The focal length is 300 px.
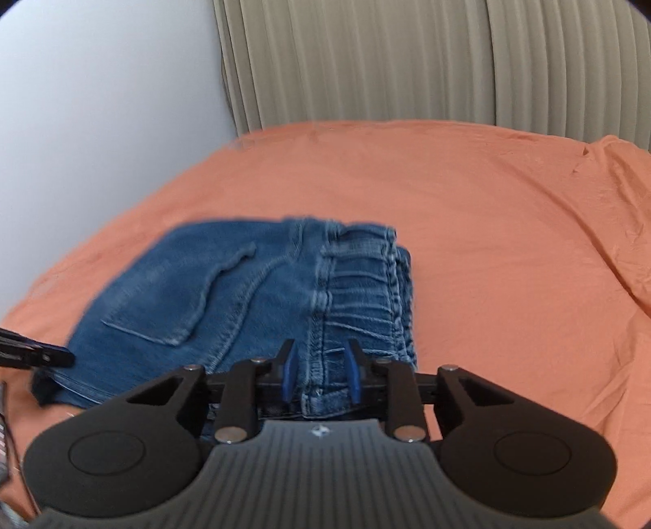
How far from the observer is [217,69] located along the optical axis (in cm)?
119.9

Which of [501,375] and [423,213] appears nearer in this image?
[501,375]

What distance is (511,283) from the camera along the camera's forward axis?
307mm

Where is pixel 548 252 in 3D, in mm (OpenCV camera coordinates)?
(304, -33, 339)

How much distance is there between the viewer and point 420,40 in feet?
3.353

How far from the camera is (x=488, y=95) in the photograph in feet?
3.566

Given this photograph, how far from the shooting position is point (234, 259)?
0.310 meters

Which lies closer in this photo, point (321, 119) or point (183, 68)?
point (183, 68)

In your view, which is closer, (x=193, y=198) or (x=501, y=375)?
(x=501, y=375)

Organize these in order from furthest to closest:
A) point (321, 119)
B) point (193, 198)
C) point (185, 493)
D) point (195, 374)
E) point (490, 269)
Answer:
point (321, 119) → point (193, 198) → point (490, 269) → point (195, 374) → point (185, 493)

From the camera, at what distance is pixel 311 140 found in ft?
2.816

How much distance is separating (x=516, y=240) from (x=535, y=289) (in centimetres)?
10.6

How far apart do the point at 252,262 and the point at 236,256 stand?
0.080 feet

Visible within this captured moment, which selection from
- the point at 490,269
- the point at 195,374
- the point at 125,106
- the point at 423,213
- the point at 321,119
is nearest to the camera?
the point at 195,374

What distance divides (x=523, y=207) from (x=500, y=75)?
1088 mm

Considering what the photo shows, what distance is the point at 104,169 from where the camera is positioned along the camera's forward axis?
0.775 metres

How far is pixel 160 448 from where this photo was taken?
0.047 m

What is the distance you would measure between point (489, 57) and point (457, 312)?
141.1cm

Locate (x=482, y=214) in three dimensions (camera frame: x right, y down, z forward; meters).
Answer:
(0.245, -0.100, 0.435)

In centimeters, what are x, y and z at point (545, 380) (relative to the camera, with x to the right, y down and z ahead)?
(19.0, 9.1, 20.4)

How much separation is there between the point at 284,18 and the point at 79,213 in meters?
1.280

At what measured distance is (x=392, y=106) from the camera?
1.240m

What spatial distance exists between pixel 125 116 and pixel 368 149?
88.7 cm
